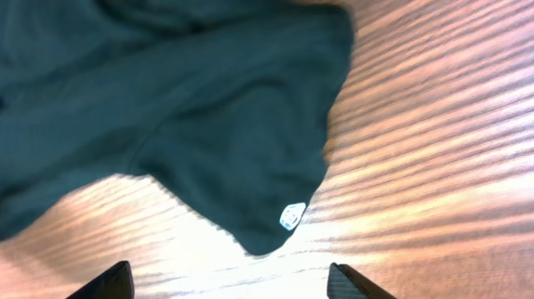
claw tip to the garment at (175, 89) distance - 146 millimetres.
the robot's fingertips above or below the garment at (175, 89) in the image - Below.
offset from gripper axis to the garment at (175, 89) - Left: 43 millimetres and up: 34 millimetres.
